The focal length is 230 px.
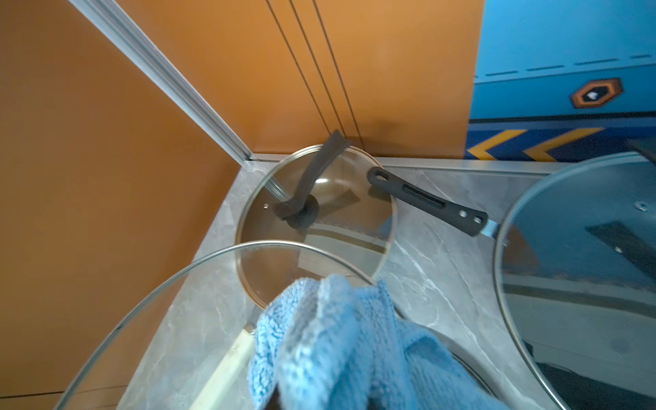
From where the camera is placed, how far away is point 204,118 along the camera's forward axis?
618 mm

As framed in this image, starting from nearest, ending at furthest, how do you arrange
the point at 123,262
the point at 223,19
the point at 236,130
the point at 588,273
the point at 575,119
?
the point at 588,273 → the point at 575,119 → the point at 223,19 → the point at 123,262 → the point at 236,130

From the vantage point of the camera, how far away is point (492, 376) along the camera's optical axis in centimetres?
29.2

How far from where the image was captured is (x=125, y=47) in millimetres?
474

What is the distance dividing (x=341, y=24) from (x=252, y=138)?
42.9 cm

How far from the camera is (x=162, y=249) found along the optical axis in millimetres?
579

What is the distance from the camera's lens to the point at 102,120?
1.517 feet

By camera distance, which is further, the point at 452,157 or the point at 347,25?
the point at 452,157

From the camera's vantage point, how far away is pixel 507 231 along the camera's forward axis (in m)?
0.287

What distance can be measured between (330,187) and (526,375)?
1.218 feet

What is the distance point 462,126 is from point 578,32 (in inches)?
6.40

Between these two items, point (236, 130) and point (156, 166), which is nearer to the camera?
point (156, 166)

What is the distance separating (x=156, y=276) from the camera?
57.5 centimetres

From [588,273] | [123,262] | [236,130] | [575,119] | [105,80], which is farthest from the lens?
[236,130]

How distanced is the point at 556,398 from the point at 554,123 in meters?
0.336

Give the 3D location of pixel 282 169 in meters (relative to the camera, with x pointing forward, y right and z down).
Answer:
(0.502, -0.083, -0.062)

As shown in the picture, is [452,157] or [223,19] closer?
[223,19]

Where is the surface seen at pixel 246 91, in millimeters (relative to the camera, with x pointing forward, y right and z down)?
(521, -169, -230)

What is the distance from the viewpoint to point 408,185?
1.112 ft

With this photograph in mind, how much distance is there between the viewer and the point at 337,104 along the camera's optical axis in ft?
1.508

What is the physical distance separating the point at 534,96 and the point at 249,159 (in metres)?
0.683

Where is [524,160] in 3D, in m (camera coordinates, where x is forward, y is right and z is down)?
(0.414, 0.369, -0.068)

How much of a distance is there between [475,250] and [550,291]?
0.093 meters
